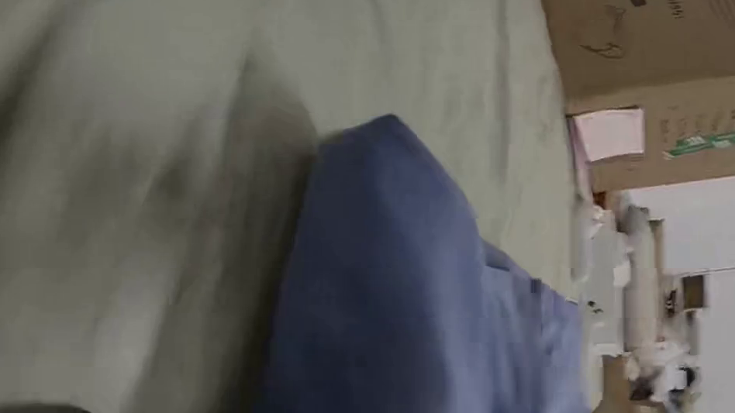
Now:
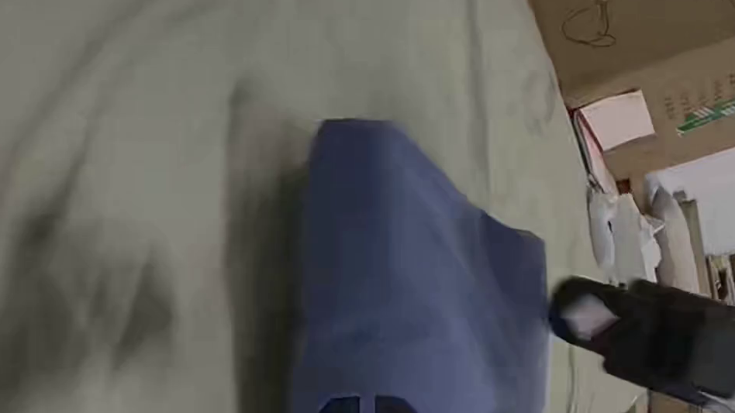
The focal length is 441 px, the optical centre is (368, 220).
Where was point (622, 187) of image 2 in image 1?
[598, 199]
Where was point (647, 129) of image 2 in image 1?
[637, 147]
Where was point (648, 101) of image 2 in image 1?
[646, 120]
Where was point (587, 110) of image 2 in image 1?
[582, 118]
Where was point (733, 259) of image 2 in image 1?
[686, 281]
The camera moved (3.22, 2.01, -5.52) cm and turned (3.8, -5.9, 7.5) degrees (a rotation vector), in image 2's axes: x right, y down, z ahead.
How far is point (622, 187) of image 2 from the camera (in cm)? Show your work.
Match in image 1: (598, 199)
Lens distortion: too large to triangulate
Depth ≈ 116.7 cm
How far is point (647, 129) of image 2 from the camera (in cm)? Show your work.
Match in image 1: (637, 147)
Lens distortion: too large to triangulate
Depth ≈ 88.7 cm
